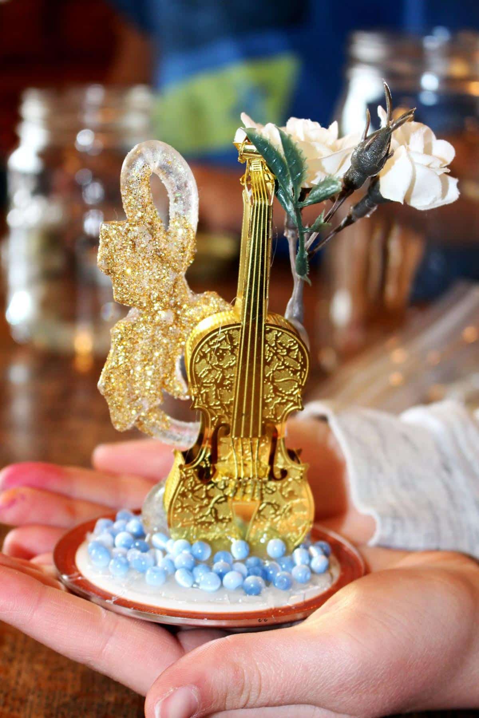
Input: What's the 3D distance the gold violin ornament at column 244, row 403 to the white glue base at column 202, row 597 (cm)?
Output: about 4.6 cm
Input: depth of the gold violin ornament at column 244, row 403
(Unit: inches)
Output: about 11.5 in
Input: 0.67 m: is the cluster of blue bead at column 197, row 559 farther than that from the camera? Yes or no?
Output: no
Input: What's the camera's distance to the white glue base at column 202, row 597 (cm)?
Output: about 27.8 cm
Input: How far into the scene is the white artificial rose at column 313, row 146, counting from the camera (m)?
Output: about 0.280 m
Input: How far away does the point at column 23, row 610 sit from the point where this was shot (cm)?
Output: about 26.0 cm
